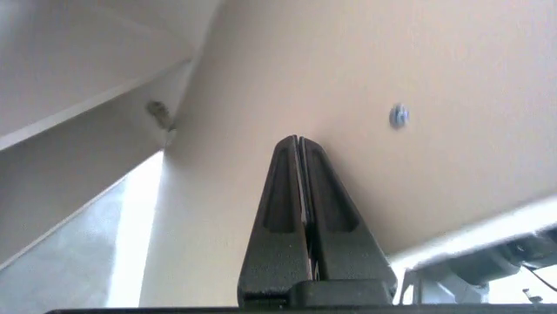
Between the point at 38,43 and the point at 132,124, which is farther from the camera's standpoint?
the point at 132,124

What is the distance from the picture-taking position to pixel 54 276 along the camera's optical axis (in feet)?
1.722

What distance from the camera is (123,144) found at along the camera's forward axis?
590 millimetres

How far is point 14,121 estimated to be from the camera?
0.266 meters

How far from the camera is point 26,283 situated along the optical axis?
1.637 ft

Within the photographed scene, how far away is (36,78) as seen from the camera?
295 mm

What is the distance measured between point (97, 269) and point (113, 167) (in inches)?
8.37

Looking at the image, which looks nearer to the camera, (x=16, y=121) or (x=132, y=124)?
(x=16, y=121)

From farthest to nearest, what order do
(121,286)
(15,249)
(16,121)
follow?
(121,286), (15,249), (16,121)

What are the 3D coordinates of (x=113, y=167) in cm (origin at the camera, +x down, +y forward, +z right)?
(1.5, 56.1, -32.4)

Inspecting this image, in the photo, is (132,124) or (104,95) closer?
(104,95)

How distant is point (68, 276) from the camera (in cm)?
53.5

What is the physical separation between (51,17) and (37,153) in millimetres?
274

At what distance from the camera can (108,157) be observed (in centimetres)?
56.4

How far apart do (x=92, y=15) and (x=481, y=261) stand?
0.609 metres

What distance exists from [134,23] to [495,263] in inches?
23.23

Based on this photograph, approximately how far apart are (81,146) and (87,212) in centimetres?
15.3

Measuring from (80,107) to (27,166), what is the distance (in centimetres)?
27.8

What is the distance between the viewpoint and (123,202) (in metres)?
0.655

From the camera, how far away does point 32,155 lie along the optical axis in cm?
49.2

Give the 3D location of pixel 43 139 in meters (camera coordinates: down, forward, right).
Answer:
(-0.039, 0.514, -0.427)

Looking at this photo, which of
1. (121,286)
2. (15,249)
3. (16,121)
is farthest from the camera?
(121,286)

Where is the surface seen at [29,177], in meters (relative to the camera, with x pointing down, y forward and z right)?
(0.029, 0.475, -0.418)
